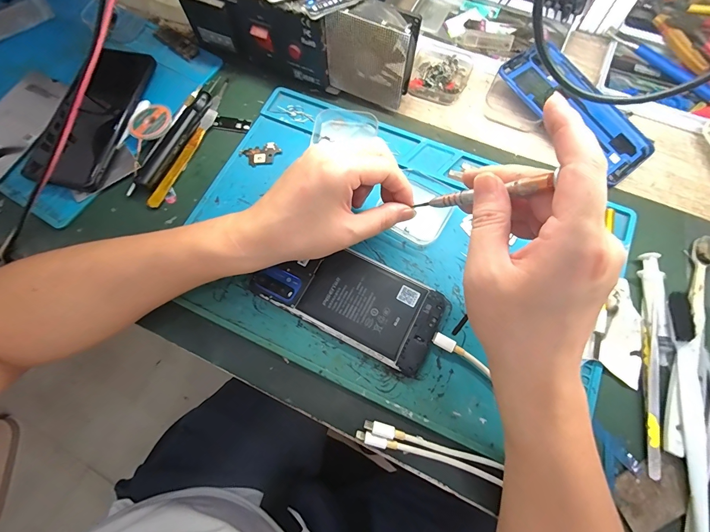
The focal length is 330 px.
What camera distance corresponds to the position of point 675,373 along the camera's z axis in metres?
0.256

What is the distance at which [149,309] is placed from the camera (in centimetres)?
27.2

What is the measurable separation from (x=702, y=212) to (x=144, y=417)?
4.358ft

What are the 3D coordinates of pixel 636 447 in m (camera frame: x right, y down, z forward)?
(0.208, 0.134, 0.247)

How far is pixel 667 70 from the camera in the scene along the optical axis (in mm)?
355

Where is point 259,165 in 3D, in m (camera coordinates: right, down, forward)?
(-0.097, -0.101, 0.336)

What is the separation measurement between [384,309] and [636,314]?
0.211 m

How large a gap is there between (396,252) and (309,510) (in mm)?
361

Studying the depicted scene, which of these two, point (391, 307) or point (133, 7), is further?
point (133, 7)

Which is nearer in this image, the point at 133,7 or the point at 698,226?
the point at 698,226

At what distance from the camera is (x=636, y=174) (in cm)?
32.6

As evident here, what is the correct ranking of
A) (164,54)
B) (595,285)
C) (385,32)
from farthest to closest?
1. (164,54)
2. (385,32)
3. (595,285)

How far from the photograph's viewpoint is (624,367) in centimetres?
26.4

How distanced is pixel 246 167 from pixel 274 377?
0.676ft

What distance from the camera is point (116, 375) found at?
1048mm

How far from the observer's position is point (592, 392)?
0.260m

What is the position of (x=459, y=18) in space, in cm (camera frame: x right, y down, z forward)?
(12.2, -29.1, 39.1)

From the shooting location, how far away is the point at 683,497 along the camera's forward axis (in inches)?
9.16

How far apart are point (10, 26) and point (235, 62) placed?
287mm

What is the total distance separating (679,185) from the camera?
1.057 feet

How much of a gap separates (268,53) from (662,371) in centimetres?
45.5

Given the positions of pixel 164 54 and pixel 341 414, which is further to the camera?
pixel 164 54

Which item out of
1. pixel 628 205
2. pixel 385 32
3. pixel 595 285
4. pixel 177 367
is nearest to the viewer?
pixel 595 285
